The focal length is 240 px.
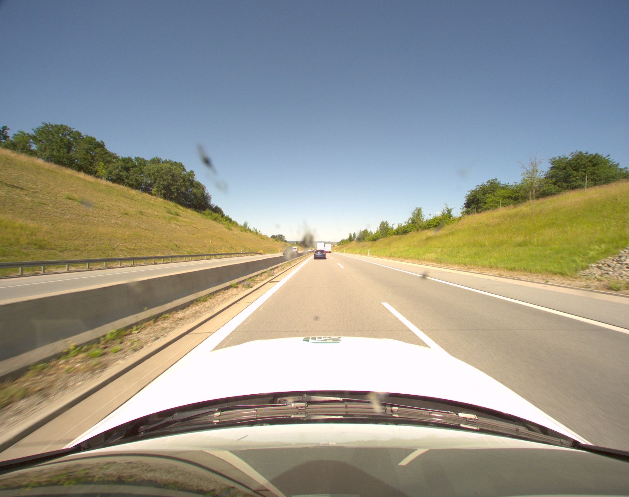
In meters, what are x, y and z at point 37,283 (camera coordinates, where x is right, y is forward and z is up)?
(-12.61, 10.54, -1.59)

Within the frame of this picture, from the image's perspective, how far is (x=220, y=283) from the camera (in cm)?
828

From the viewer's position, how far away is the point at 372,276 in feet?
41.5

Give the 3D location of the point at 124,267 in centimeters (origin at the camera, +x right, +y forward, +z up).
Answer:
(-1629, 1967, -168)

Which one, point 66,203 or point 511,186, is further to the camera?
point 511,186

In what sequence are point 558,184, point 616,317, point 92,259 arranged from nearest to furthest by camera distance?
point 616,317 → point 92,259 → point 558,184

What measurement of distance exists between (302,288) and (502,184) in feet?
219

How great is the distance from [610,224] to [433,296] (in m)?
13.6

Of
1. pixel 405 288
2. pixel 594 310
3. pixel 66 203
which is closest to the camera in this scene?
pixel 594 310

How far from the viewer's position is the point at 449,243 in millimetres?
26246

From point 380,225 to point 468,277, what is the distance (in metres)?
66.3

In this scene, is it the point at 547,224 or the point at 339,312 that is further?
the point at 547,224

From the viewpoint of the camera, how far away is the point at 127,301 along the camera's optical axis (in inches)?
175

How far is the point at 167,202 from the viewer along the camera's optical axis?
75140 mm

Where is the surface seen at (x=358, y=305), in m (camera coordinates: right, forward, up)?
(1.06, 6.25, -1.54)

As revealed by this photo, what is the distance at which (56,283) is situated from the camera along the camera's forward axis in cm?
1051

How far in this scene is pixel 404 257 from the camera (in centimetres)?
3060

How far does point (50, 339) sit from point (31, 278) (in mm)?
15096

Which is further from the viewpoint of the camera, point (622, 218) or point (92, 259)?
point (92, 259)

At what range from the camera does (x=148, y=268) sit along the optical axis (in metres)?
18.4

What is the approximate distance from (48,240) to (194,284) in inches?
864

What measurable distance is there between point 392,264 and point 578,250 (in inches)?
450

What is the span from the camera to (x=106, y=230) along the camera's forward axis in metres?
26.6
